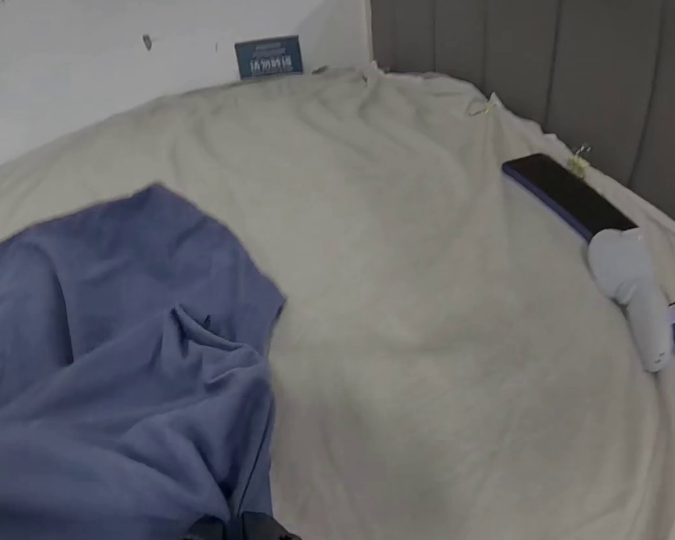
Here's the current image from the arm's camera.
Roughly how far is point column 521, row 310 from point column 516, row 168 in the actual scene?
22 cm
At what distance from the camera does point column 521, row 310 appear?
25 cm
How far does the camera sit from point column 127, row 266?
26 cm
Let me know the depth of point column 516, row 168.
40 cm
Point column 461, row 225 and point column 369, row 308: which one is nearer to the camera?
Point column 369, row 308
